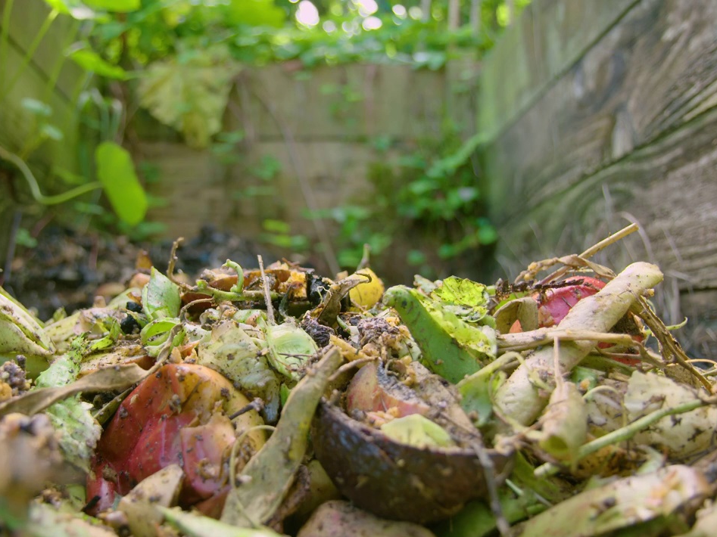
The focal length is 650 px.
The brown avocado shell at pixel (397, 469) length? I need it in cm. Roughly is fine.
9

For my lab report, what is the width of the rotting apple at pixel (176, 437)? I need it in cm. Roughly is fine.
8

